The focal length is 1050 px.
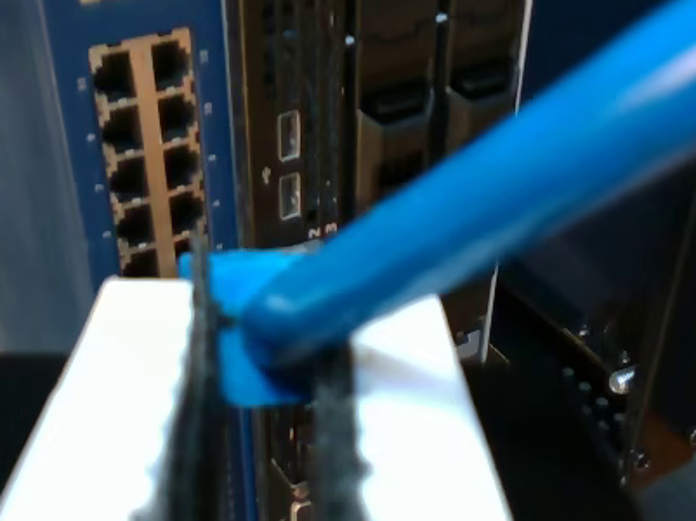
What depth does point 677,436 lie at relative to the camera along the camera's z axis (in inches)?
18.58

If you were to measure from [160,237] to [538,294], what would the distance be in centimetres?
28.3

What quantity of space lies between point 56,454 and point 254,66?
0.641 ft

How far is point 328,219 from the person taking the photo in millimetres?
294

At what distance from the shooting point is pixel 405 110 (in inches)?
11.26

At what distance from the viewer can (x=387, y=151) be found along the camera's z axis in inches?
11.38

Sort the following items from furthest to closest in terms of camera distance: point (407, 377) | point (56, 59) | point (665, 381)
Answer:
point (665, 381), point (56, 59), point (407, 377)

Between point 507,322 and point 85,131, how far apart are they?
0.330 metres

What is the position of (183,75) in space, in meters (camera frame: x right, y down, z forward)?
(-0.041, -0.045, 0.261)

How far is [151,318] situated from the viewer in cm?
10.0

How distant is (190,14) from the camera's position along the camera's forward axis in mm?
254

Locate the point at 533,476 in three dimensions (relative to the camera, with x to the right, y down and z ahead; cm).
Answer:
(1.4, 1.6, 8.0)

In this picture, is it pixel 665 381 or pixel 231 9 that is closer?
pixel 231 9

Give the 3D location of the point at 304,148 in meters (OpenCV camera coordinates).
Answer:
(-0.011, -0.029, 0.280)

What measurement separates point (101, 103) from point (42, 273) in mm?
95

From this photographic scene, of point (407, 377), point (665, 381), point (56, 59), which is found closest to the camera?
point (407, 377)

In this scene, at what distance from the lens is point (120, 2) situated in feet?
0.811

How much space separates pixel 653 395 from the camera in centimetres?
45.4

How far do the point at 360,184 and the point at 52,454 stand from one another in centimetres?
21.7

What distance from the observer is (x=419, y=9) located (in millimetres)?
273

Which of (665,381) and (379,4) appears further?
(665,381)

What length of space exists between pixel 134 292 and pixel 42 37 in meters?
0.161

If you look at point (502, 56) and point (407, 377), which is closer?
point (407, 377)
